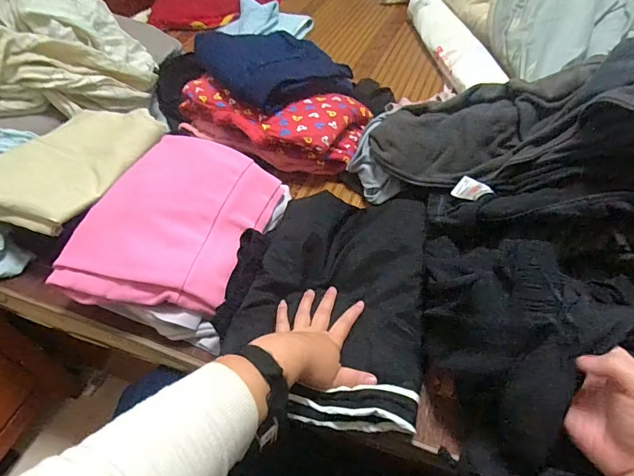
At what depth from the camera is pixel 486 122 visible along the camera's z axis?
1.973 ft

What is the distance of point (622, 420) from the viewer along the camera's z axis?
1.023 ft

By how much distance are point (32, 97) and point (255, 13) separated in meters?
0.69

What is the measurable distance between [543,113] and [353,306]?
383 mm

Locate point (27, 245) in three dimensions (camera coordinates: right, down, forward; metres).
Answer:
(-0.469, 0.012, 0.649)

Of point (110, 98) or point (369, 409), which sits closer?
point (369, 409)

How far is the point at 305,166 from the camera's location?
0.78 meters

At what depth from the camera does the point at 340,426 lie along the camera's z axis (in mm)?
458

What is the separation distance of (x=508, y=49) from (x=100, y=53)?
2.830ft

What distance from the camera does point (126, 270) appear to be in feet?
1.72

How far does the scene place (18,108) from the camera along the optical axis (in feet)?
2.38

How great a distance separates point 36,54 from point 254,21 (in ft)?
2.10

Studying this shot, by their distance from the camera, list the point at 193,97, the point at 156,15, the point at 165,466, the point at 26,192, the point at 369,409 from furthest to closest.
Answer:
the point at 156,15, the point at 193,97, the point at 26,192, the point at 369,409, the point at 165,466

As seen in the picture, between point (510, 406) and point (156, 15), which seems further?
point (156, 15)

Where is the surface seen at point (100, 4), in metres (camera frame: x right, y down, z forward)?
(-0.445, -0.479, 0.822)

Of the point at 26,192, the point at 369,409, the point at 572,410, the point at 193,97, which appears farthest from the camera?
the point at 193,97

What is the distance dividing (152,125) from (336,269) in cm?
40.9

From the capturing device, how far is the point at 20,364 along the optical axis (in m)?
0.85

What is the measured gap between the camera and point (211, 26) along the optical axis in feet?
4.24

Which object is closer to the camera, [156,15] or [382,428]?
[382,428]

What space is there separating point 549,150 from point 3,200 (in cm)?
77.6

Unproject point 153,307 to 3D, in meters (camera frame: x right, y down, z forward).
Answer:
(-0.217, 0.092, 0.531)

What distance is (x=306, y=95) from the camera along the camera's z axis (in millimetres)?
766
